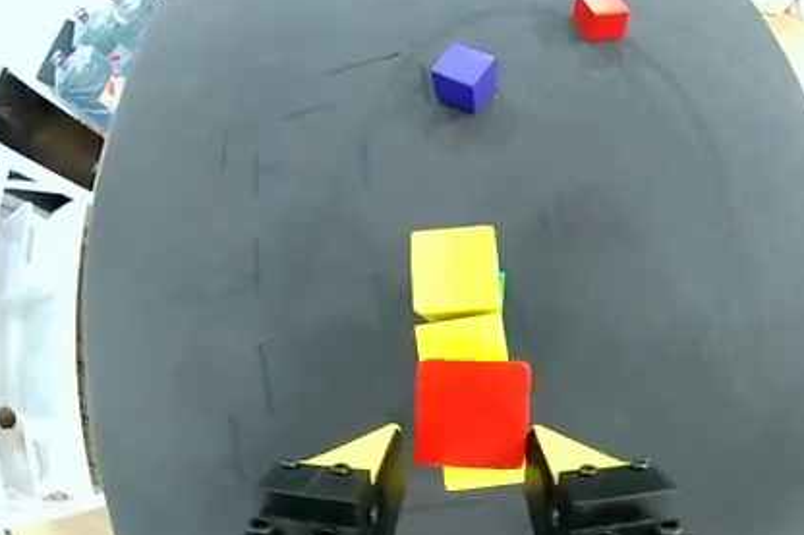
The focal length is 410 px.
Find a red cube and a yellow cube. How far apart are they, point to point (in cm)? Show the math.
Red cube: at (476, 414), depth ≈ 10.4 cm
Yellow cube: at (464, 338), depth ≈ 13.7 cm
Difference across the image ≈ 1.6 cm
Depth difference = 13.7 - 10.4 = 3.3 cm
Distance = √(difference across the image² + depth difference²) = √(1.6² + 3.3²) = 3.7 cm
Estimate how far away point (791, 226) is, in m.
0.221
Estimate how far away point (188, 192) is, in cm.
26.1
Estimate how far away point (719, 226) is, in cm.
22.6
